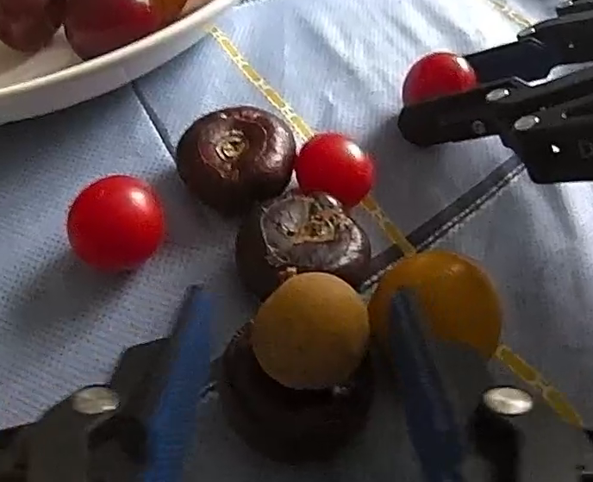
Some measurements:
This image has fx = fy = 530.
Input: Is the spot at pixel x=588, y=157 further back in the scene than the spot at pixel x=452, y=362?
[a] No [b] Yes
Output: [b] Yes
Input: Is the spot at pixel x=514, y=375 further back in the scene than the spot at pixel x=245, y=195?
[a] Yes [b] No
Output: [b] No
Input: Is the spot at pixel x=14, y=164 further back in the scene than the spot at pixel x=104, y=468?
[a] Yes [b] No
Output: [a] Yes
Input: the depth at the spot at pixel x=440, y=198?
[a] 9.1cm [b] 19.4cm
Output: [b] 19.4cm
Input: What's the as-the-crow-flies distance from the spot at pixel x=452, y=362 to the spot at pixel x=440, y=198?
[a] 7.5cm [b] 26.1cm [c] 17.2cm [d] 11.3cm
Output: [d] 11.3cm
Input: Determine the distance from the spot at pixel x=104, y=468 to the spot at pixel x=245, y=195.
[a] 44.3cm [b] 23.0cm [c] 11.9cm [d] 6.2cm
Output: [c] 11.9cm
